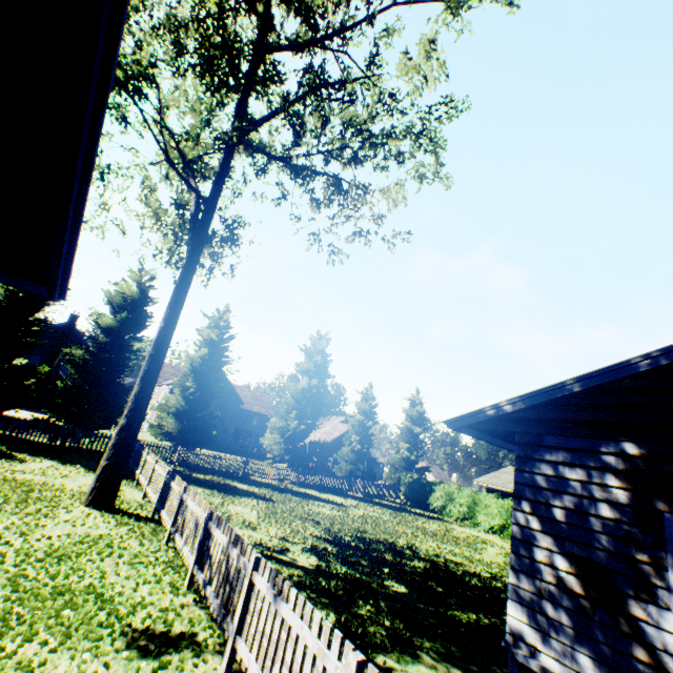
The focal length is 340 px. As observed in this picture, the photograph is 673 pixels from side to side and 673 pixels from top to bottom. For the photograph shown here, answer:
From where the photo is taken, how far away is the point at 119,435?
1081 cm

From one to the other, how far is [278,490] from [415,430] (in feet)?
66.7

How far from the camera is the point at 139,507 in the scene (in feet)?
36.5

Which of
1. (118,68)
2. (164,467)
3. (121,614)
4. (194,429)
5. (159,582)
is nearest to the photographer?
(121,614)

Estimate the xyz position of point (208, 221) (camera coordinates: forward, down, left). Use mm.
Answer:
(12578, -4304, 4776)

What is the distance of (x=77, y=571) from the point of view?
623 centimetres

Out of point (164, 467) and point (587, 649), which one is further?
point (164, 467)

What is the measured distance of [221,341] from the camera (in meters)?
27.0

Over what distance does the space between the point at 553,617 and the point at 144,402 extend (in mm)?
11773

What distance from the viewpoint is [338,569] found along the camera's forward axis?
9.76 m

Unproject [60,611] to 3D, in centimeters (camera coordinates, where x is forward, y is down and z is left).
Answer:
(504, 412, 413)

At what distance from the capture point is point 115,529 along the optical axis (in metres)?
8.90

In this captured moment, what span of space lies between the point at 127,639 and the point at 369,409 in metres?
30.9

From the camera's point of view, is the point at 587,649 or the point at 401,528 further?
the point at 401,528

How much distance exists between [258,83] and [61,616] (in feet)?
50.6

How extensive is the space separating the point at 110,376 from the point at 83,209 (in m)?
22.0

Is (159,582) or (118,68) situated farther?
(118,68)

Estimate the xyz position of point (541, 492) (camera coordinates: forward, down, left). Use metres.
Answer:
(5.93, 2.75, -3.60)

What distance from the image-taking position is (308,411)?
1155 inches

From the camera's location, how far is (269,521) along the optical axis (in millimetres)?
13617

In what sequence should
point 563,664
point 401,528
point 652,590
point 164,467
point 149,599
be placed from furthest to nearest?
point 401,528
point 164,467
point 149,599
point 563,664
point 652,590

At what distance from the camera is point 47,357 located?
136 ft

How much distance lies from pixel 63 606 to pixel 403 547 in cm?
1274
